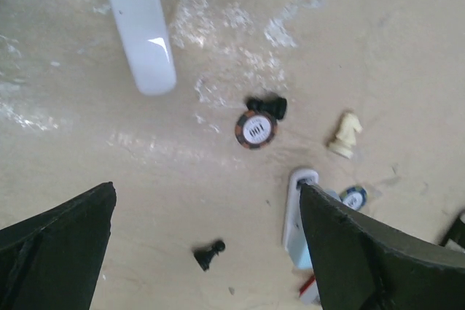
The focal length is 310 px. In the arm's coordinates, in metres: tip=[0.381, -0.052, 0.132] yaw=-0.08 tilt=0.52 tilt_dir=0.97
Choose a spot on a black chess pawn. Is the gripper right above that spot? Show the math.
Black chess pawn: at (202, 254)
Going straight down, the gripper lands at: (171, 111)
Error right in the image: about 0.023 m
Error up in the image: about -0.152 m
Image right, in the arm's axes = (cos(yaw), sin(yaw)) = (cos(-0.08), sin(-0.08)) = (0.997, -0.080)
Image up, in the arm's axes = (-sin(yaw), cos(yaw)) = (0.080, 0.997)
Move = error right * image right + error up * image up = 0.023 * (0.997, -0.080) + (-0.152) * (0.080, 0.997) = (0.011, -0.153) m
Target = tip + move = (0.381, -0.052) + (0.011, -0.153) = (0.392, -0.205) m
Length of the move = sqrt(0.011^2 + (-0.153)^2) = 0.153 m
Lined up (within 0.02 m)? 0.153 >= 0.02, so no
